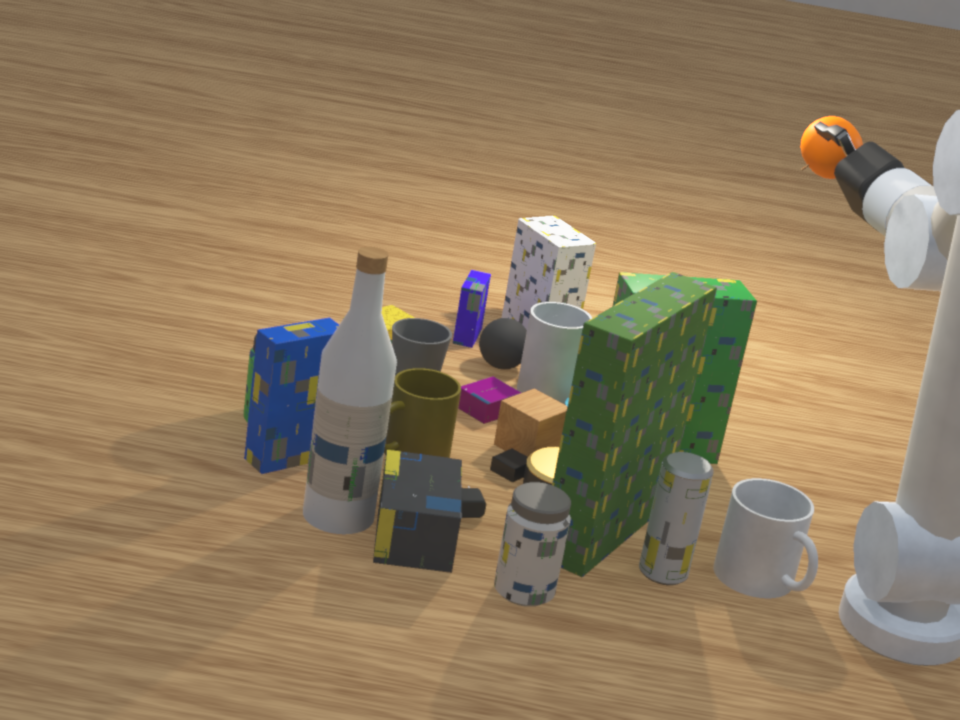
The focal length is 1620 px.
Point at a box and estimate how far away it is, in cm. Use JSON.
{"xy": [419, 511], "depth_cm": 161.5}
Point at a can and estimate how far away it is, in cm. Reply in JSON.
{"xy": [675, 518], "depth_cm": 164.6}
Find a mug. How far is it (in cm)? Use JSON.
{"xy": [423, 412], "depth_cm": 179.2}
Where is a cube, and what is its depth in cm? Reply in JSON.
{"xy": [529, 422], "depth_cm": 185.9}
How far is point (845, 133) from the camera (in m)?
1.82
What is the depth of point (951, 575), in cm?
159.2
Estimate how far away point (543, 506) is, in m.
1.57
